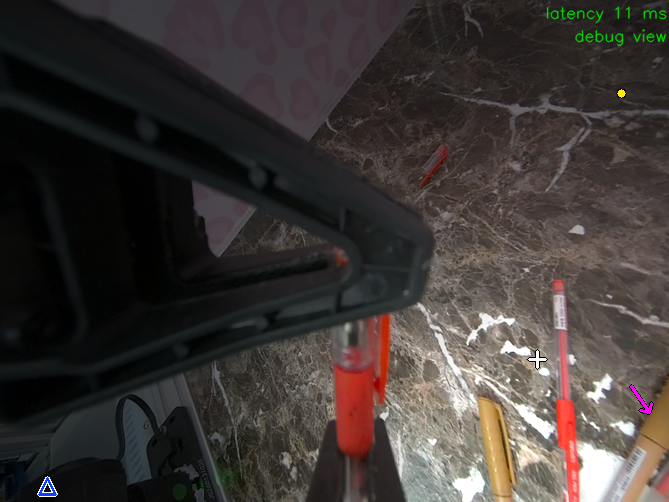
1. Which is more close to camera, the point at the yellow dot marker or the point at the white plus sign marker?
point at the white plus sign marker
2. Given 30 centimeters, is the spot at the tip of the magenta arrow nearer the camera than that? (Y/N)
Y
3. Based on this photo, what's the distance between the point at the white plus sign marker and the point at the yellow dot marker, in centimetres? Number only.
25
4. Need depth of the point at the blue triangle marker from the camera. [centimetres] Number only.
23
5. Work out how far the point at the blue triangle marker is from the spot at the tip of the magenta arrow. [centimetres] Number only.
44
